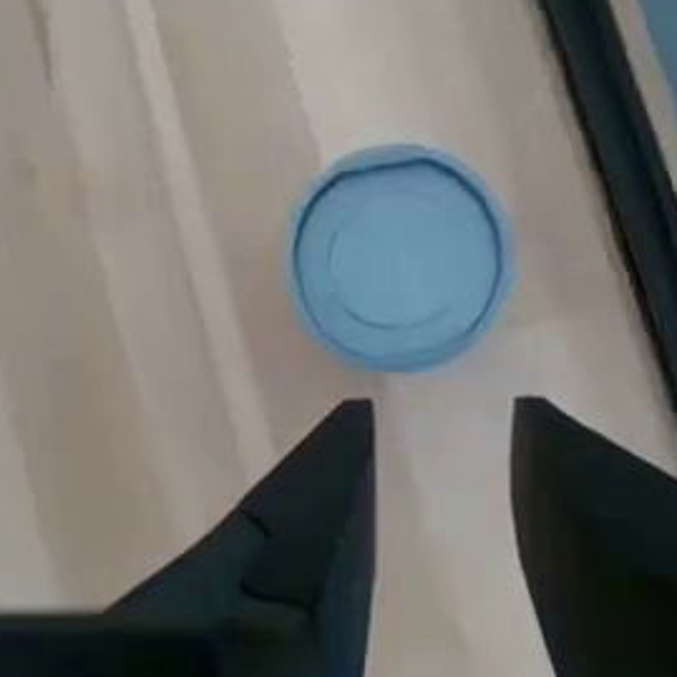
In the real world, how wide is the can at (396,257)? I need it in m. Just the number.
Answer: 0.062
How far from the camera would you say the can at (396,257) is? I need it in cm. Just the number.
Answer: 23.1
